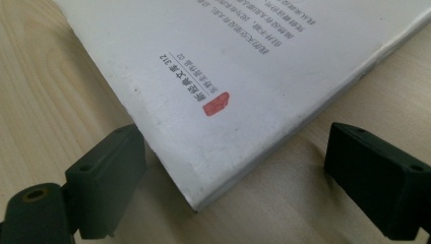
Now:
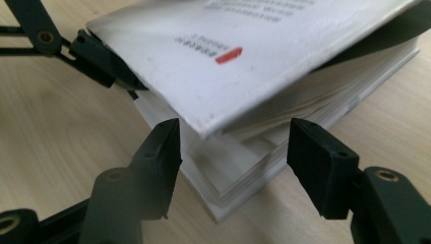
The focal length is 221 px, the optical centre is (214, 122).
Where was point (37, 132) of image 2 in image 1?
[15, 56]
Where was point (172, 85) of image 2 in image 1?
moved
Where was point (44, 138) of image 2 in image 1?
[22, 62]
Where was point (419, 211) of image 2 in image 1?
on the gripper
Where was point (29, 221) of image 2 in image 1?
on the gripper
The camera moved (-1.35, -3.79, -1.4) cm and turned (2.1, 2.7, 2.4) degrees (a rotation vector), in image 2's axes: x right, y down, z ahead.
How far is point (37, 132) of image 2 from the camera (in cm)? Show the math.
Same point in image 1: (15, 56)
Lens distortion: small
Without the rotation = (15, 56) rotated by (-2.1, -2.7, -2.4) degrees = (-5, 71)
Shift in y = 71 − 132 = -61 px
Pixels from centre = 71 − 122 = -51 px
Depth = (focal length × move down − pixels from centre × move ahead) ÷ shift = (221 × (-3.79) − (-51) × (-1.4)) ÷ (-61) = (-837.59 − 71.4) ÷ (-61) = -908.99 ÷ (-61) = 14.9 cm
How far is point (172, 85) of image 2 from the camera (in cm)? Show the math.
Same point in image 1: it moved, so can't triangulate
Estimated depth ≈ 8.3 cm
